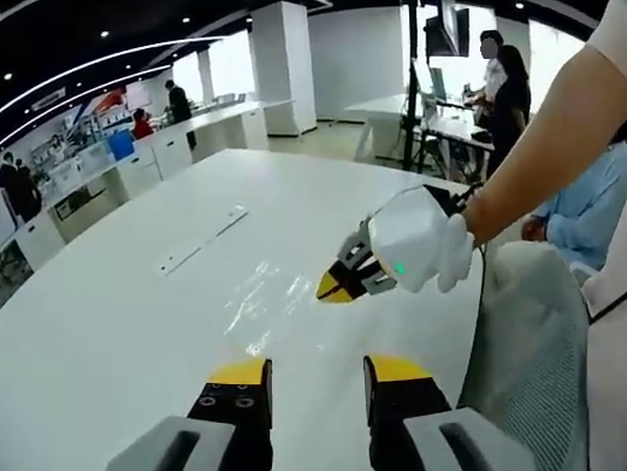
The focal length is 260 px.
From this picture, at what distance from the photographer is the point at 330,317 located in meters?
0.378

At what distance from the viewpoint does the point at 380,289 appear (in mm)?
274

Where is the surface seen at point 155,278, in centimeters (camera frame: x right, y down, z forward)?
(-34.1, 9.2, 47.0)

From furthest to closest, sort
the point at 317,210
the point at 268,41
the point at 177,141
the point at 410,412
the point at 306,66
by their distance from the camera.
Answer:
the point at 306,66, the point at 268,41, the point at 177,141, the point at 317,210, the point at 410,412

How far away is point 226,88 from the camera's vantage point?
495.4cm

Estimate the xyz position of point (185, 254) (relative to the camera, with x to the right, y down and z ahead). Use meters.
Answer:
(-0.292, 0.043, 0.532)

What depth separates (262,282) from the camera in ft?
1.473

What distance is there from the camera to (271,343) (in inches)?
13.58

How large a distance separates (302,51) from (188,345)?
4.662 m

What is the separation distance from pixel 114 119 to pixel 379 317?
696.1cm

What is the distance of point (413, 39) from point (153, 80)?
23.312 feet

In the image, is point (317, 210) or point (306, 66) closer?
point (317, 210)

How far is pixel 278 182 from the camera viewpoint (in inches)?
31.78

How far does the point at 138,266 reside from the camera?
0.507 meters

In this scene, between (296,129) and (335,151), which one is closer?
(335,151)

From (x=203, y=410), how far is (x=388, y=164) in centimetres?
297.3

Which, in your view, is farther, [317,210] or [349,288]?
[317,210]

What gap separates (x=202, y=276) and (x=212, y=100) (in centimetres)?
553.7

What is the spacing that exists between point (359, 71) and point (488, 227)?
4.809 m

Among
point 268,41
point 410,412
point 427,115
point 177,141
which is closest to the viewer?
point 410,412

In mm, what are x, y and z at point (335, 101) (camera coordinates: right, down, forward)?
(420, -2619, 4503)

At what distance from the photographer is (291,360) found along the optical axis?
0.320 m

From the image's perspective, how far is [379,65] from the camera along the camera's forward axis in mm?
3704
